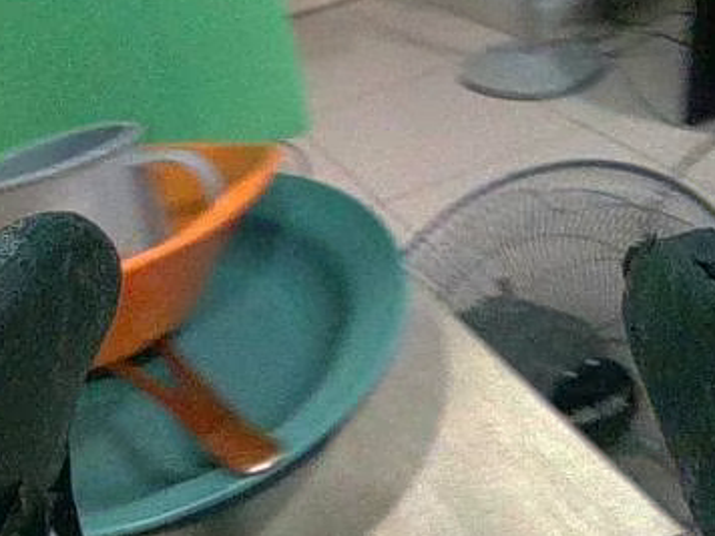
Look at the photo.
Question: depth from camera for the point at (533, 217)
Roughly is fine. Tell me briefly.
Answer: Estimated at 0.85m.

Question: depth from camera for the point at (274, 530)
Roughly is fine. Tell me briefly.
Answer: Estimated at 0.29m.

Question: depth from camera for the point at (217, 7)
Roughly is fine. Tell me briefly.
Answer: Estimated at 0.48m.

Question: depth from camera for the point at (509, 241)
Roughly is fine. Tell me briefly.
Answer: Estimated at 0.85m.

